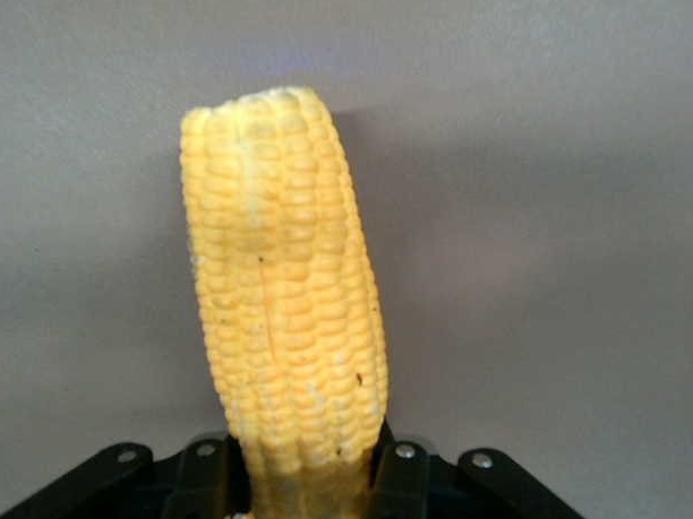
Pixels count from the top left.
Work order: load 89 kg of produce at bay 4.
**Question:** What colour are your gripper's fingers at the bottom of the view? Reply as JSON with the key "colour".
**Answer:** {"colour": "black"}

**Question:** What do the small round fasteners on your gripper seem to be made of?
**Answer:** They seem to be made of metal.

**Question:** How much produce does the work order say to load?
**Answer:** 89 kg

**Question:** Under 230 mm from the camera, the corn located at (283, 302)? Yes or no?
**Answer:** yes

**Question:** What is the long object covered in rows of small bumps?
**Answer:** An ear of corn

